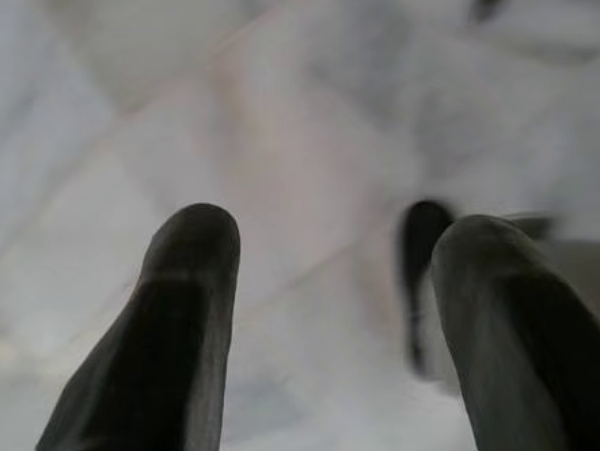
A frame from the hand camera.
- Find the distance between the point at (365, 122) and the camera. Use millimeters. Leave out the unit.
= 603
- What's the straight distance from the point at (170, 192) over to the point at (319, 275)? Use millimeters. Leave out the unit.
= 201
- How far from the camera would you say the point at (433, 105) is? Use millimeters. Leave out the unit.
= 588
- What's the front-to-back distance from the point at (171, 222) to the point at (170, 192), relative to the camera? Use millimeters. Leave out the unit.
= 545
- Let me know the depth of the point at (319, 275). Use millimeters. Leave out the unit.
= 631
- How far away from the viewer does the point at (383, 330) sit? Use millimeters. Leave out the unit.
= 622
